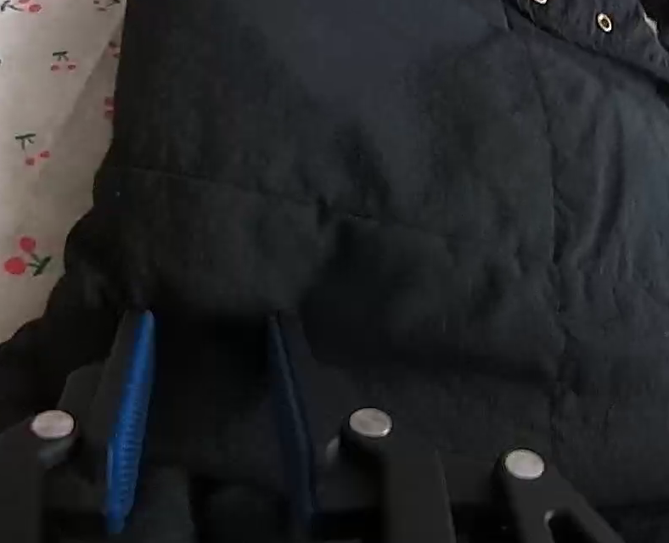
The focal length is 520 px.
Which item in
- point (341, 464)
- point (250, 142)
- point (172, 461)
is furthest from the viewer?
point (250, 142)

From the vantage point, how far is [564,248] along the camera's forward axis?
14.8 cm

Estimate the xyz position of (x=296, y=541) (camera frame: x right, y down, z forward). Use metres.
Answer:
(-0.005, 0.056, 0.099)

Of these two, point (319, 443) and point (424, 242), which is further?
point (424, 242)

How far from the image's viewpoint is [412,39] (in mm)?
166

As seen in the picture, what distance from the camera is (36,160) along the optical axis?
0.13m

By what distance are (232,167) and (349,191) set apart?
0.099 ft

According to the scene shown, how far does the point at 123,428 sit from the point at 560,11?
0.28 metres

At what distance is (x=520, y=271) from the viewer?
0.14 metres

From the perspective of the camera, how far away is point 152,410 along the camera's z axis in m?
0.10

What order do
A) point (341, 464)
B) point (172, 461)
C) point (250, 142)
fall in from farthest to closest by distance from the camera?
point (250, 142)
point (172, 461)
point (341, 464)

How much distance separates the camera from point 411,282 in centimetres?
12.8

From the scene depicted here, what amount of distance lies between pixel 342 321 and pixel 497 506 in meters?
0.06

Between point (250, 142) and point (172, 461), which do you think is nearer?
point (172, 461)

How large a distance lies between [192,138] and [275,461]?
0.259ft

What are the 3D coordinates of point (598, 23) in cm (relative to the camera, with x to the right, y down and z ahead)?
(15.5, -12.7, 24.1)

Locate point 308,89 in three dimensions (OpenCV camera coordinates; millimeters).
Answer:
(-6, -49, 137)

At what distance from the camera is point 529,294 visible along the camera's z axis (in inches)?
5.39

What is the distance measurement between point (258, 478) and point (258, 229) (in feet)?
0.18

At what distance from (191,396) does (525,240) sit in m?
0.10

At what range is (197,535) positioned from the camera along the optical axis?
0.317 ft

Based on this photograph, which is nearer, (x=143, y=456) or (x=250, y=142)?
(x=143, y=456)

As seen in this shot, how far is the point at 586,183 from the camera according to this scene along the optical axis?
16.1 centimetres
